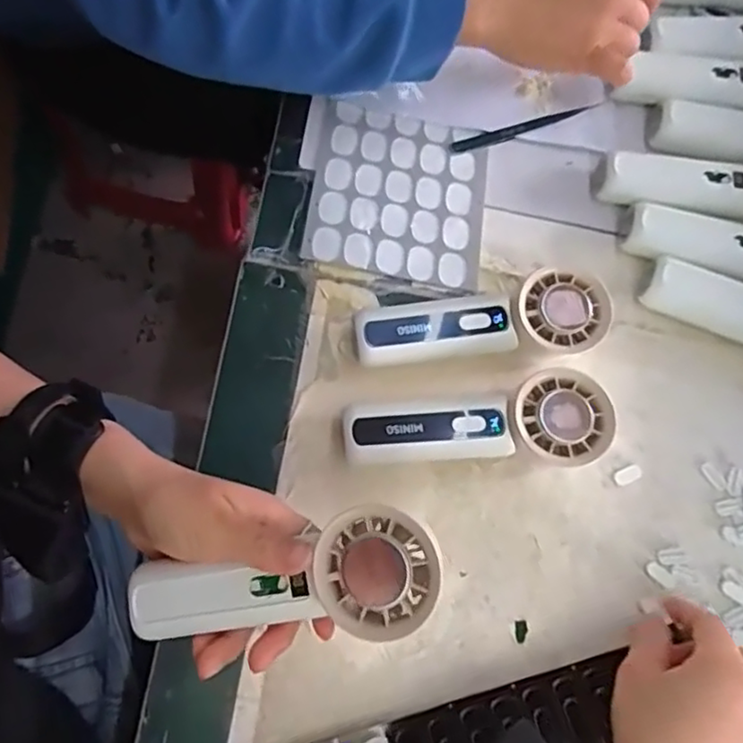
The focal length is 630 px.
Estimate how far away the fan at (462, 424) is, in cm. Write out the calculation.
Edges: (342, 417), (615, 417)
Actual size across the line of sight ≈ 16.4 cm
Size in the image = 615 - 342 = 273 px
Depth = focal length · actual size / size in the image = 630 · 16.4 / 273 = 37.8 cm
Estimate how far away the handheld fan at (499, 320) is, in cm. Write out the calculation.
Edges: (354, 325), (612, 307)
Actual size across the line of sight ≈ 16.4 cm
Size in the image = √((612 - 354)² + (325 - 307)²) = 259 px
Depth = focal length · actual size / size in the image = 630 · 16.4 / 259 = 39.9 cm
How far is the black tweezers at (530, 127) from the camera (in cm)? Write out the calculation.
Edges: (449, 149), (595, 107)
Actual size across the line of sight ≈ 11.6 cm
Size in the image = √((595 - 449)² + (149 - 107)²) = 152 px
Depth = focal length · actual size / size in the image = 630 · 11.6 / 152 = 48.1 cm
